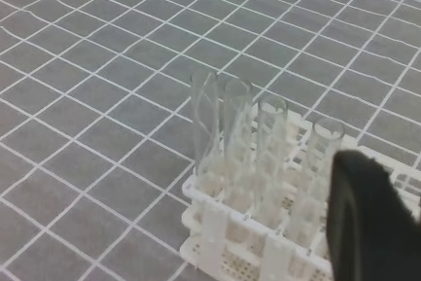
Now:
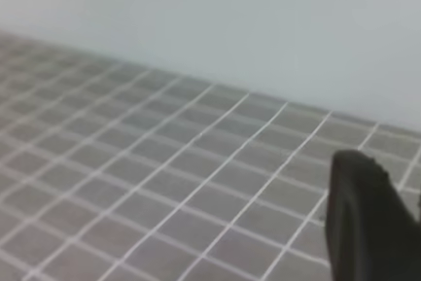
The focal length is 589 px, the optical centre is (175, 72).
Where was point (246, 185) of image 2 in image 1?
[296, 42]
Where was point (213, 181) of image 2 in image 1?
[268, 37]
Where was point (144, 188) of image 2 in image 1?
[211, 38]
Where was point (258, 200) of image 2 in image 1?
[307, 54]
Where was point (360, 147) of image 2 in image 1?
[390, 18]
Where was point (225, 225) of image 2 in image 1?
[282, 71]
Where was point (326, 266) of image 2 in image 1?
[365, 106]
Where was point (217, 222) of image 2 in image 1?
[275, 68]
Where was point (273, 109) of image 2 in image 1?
out of view
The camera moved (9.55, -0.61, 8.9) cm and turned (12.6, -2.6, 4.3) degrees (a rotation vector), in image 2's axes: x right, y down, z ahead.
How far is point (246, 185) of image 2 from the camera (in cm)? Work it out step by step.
Same point in image 1: (296, 42)
Lens distortion: small
Without the rotation = (296, 42) rotated by (-12.6, 2.6, -4.3) degrees = (328, 162)
Parallax in x = 328 - 246 = 82 px
Pixels from centre = 328 - 175 = 153 px
Depth = (focal length × move right - pixels from centre × move ahead) / parallax = (589 × 9.55 - 153 × 8.9) / 82 = (5624.95 - 1361.7) / 82 = 4263.25 / 82 = 52.0 cm
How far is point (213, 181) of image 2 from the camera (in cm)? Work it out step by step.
Same point in image 1: (268, 37)
Lens distortion: small
Without the rotation = (268, 37) rotated by (-12.6, 2.6, -4.3) degrees = (299, 159)
Parallax in x = 299 - 213 = 86 px
Pixels from centre = 299 - 175 = 124 px
Depth = (focal length × move right - pixels from centre × move ahead) / parallax = (589 × 9.55 - 124 × 8.9) / 86 = (5624.95 - 1103.6) / 86 = 4521.35 / 86 = 52.6 cm
